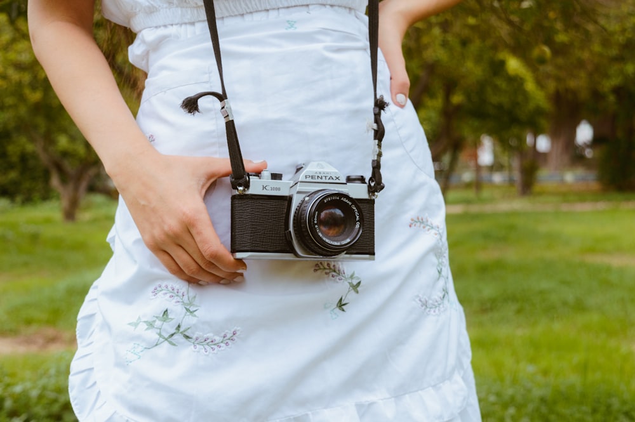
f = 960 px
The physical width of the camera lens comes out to 6.5 cm.
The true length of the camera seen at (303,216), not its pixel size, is 14.1 cm.
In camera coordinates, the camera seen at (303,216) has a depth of 93.1 cm.
